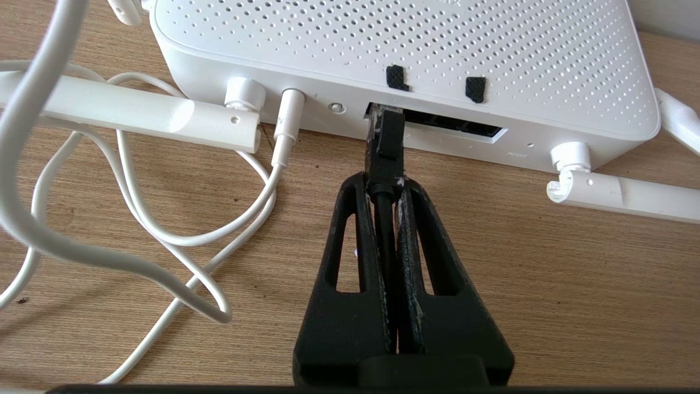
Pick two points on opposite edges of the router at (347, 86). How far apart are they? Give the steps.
Real span: about 17.6 cm
Edge pixels: (178, 86), (653, 86)
Span in pixels = 653 - 178 = 475 px
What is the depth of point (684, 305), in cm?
14.6
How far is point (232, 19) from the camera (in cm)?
11.0
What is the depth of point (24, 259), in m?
0.112
